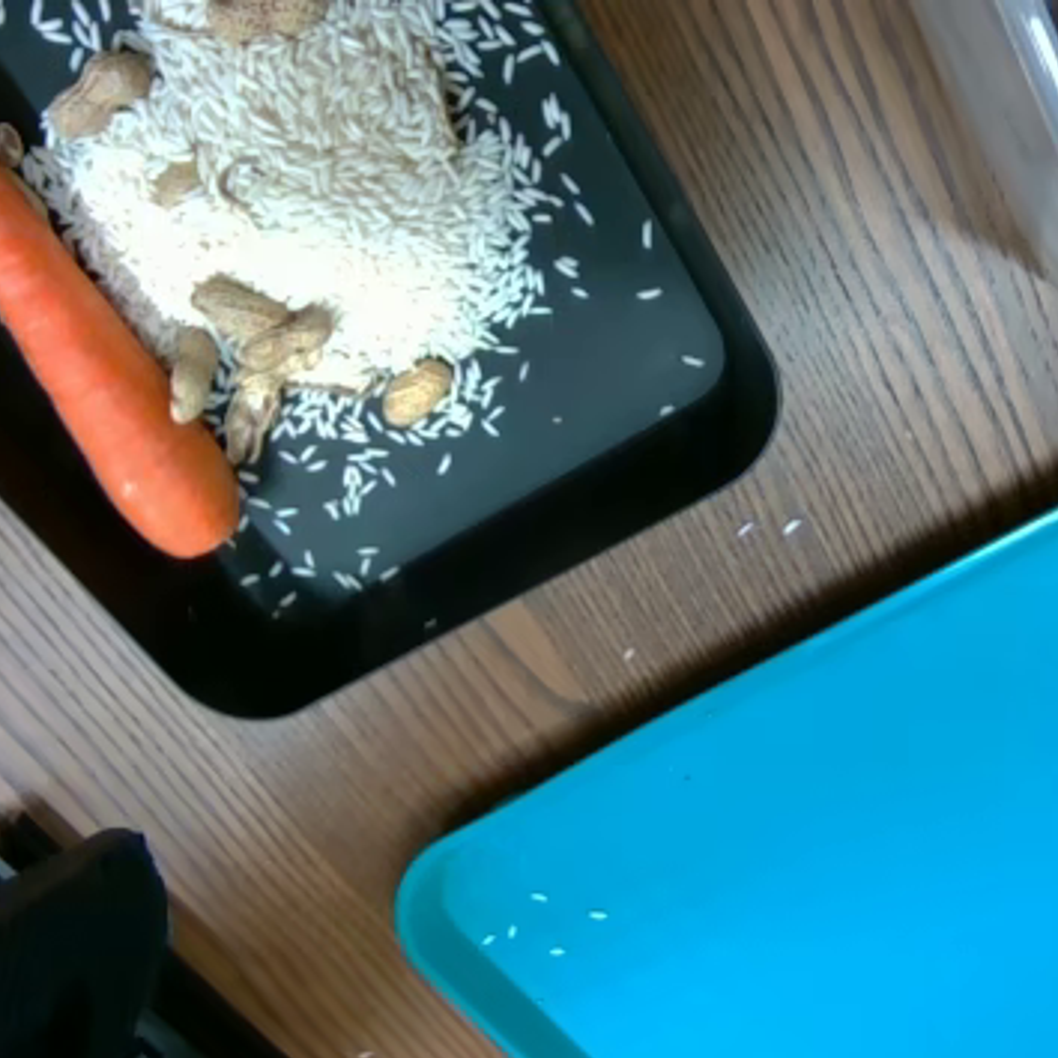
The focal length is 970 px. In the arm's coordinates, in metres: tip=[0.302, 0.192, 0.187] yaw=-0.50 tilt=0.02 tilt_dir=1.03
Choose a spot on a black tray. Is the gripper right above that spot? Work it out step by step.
Black tray: at (632, 428)
Going straight down, the gripper lands at: (623, 365)
Offset right in the image ~ 0.002 m
Offset up in the image ~ -0.019 m
Image right, in the arm's axes = (cos(yaw), sin(yaw)) = (cos(-0.50), sin(-0.50)) = (0.878, -0.479)
Image up, in the arm's axes = (-sin(yaw), cos(yaw)) = (0.479, 0.878)
Move = offset right * image right + offset up * image up = 0.002 * (0.878, -0.479) + (-0.019) * (0.479, 0.878) = (-0.007, -0.018) m
Goal = tip + move = (0.302, 0.192) + (-0.007, -0.018) = (0.295, 0.174) m
Length of the move = sqrt((-0.007)**2 + (-0.018)**2) = 0.019 m
Lined up (within 0.02 m)? 0.019 < 0.02, so yes
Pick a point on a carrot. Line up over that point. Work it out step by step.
Carrot: at (159, 464)
Going straight down, the gripper lands at: (623, 365)
Offset right in the image ~ -0.123 m
Offset up in the image ~ -0.021 m
Image right, in the arm's axes = (cos(yaw), sin(yaw)) = (cos(-0.50), sin(-0.50)) = (0.878, -0.479)
Image up, in the arm's axes = (-sin(yaw), cos(yaw)) = (0.479, 0.878)
Move = offset right * image right + offset up * image up = -0.123 * (0.878, -0.479) + (-0.021) * (0.479, 0.878) = (-0.118, 0.040) m
Goal = tip + move = (0.302, 0.192) + (-0.118, 0.040) = (0.184, 0.232) m
Length of the move = sqrt((-0.118)**2 + 0.040**2) = 0.125 m
Lined up already (within 0.02 m)? 0.125 >= 0.02, so no
